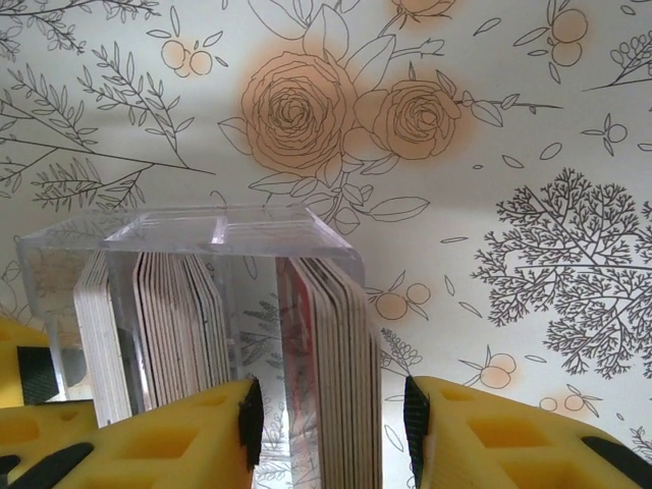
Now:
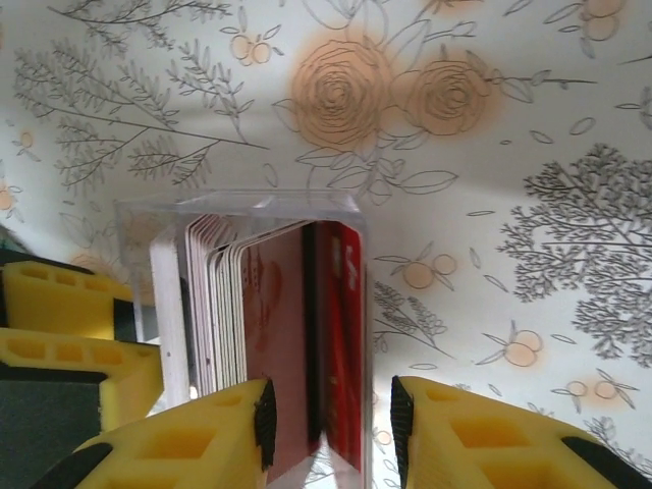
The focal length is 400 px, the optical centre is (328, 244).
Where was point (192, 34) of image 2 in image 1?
[109, 35]
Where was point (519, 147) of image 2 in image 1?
[490, 171]
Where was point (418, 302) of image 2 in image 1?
[391, 333]
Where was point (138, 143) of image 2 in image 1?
[44, 166]
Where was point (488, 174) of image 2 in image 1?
[460, 200]
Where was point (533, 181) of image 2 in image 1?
[505, 206]
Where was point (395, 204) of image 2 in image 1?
[364, 233]
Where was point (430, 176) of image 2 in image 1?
[401, 203]
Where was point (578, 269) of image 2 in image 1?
[548, 291]
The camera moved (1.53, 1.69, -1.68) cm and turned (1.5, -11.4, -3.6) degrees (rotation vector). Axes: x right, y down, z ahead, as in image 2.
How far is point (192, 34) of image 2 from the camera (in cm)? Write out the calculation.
In image 1: (109, 35)
Lens distortion: small
Corrected for the turn = (109, 35) rotated by (-1.5, 11.4, 3.6) degrees = (217, 54)
Parallax in x = 217 − 192 = 25 px
Pixels from centre = 217 − 328 = -111 px
Depth = (focal length × move right − pixels from centre × move ahead) / parallax = (400 × 1.53 − (-111) × (-1.68)) / 25 = (612 − 186.48) / 25 = 425.52 / 25 = 17.0 cm
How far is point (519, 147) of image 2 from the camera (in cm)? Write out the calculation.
In image 1: (490, 171)
Lens distortion: small
Corrected for the turn = (490, 171) rotated by (-1.5, 11.4, 3.6) degrees = (596, 188)
Parallax in x = 596 − 519 = 77 px
Pixels from centre = 596 − 328 = 268 px
Depth = (focal length × move right − pixels from centre × move ahead) / parallax = (400 × 1.53 − 268 × (-1.68)) / 77 = (612 − (-450.24)) / 77 = 1062.24 / 77 = 13.8 cm
